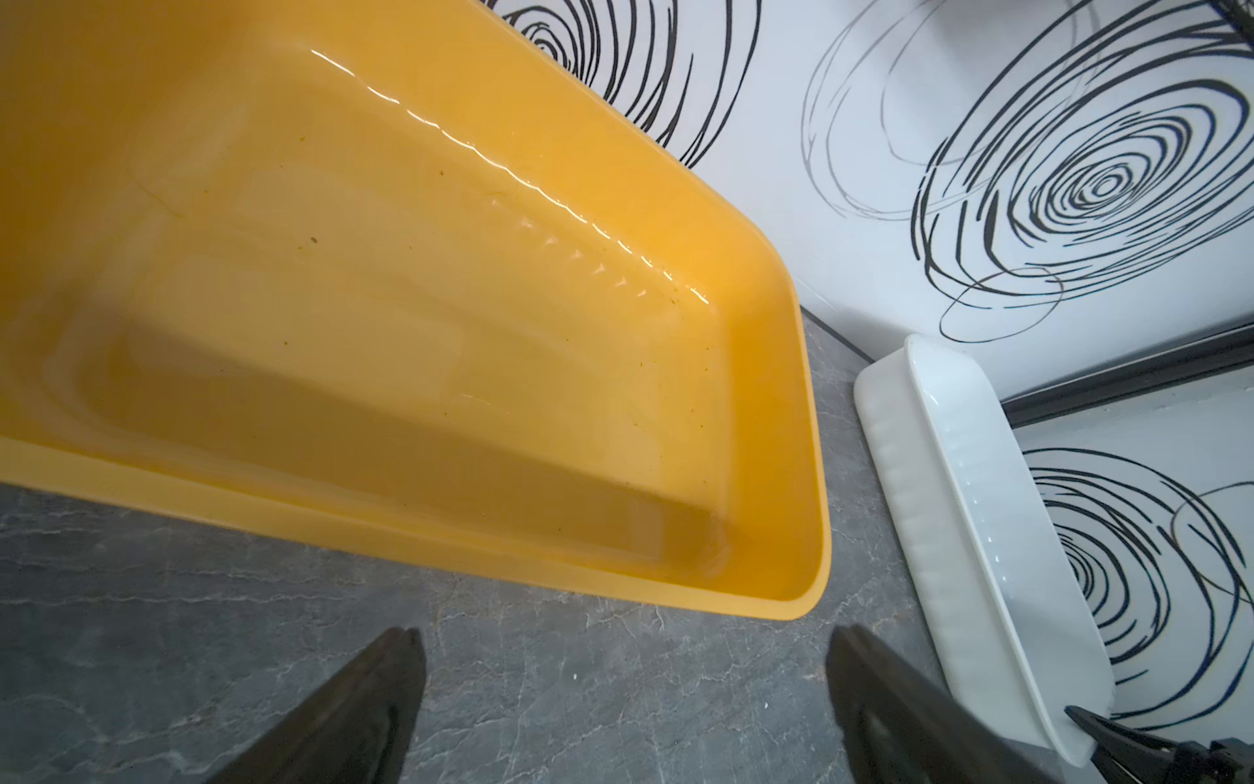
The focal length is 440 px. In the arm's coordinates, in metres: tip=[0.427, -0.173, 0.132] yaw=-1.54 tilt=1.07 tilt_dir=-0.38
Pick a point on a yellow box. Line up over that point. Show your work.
Yellow box: at (810, 476)
Spot straight below the gripper: (448, 640)
Error right in the image ≈ 0.165 m
Error up in the image ≈ 0.076 m
Image right, in the arm's axes = (cos(yaw), sin(yaw)) = (cos(-1.54), sin(-1.54)) = (0.031, -1.000)
Image up, in the arm's axes = (-sin(yaw), cos(yaw)) = (1.000, 0.031)
Move = error right × image right + error up × image up = 0.165 × (0.031, -1.000) + 0.076 × (1.000, 0.031) = (0.081, -0.163) m
Goal = tip + move = (0.427, -0.173) + (0.081, -0.163) = (0.508, -0.336) m
Distance to move = √(0.081² + (-0.163)²) = 0.182 m
Lined up already (within 0.02 m)? 0.182 ≥ 0.02, so no
